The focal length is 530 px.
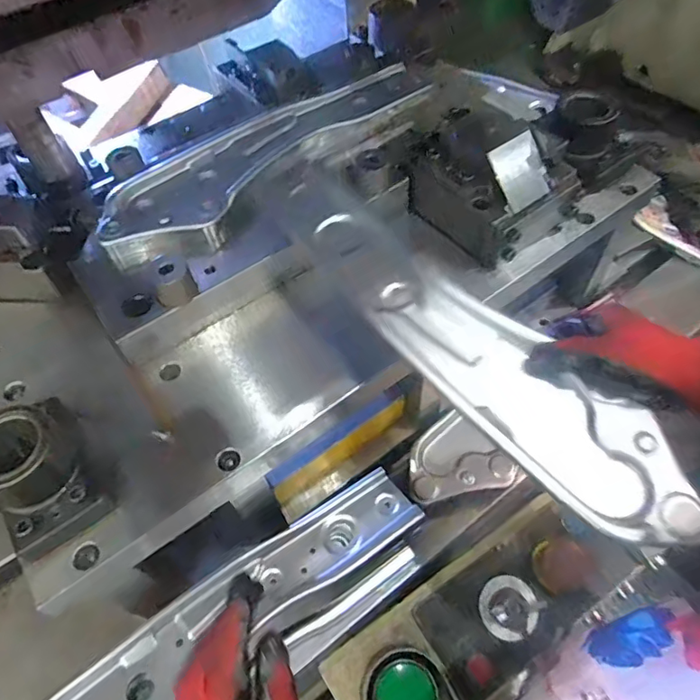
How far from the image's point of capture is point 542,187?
580mm

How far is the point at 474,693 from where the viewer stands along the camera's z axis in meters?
0.589

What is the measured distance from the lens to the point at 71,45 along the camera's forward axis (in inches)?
12.67

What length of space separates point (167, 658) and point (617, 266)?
82.1 centimetres

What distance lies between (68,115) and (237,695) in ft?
4.591

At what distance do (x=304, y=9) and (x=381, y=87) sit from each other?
60.9 cm

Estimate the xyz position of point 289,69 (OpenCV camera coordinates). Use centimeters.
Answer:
(-8.1, -37.1, 70.0)

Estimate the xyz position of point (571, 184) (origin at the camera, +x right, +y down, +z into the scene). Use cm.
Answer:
(24.5, -18.3, 58.7)

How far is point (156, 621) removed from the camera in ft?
1.674

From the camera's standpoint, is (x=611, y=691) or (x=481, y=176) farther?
(x=481, y=176)

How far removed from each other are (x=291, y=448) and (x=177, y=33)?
0.434 meters

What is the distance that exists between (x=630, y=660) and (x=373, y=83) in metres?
0.679

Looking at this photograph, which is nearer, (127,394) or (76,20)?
(76,20)

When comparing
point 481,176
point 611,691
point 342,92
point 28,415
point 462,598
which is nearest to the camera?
point 611,691

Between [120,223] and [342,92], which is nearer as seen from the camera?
[120,223]

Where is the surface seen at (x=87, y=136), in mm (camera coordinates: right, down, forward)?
(-600, -489, 1205)

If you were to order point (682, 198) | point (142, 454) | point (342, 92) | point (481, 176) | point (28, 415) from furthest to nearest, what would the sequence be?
1. point (682, 198)
2. point (342, 92)
3. point (481, 176)
4. point (142, 454)
5. point (28, 415)

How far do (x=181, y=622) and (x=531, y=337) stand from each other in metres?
0.417

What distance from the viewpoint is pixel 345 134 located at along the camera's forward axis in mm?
651

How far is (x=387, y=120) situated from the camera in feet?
2.212

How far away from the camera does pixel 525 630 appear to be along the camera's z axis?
607 millimetres

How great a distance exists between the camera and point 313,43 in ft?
3.958

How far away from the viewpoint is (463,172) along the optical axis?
561 mm
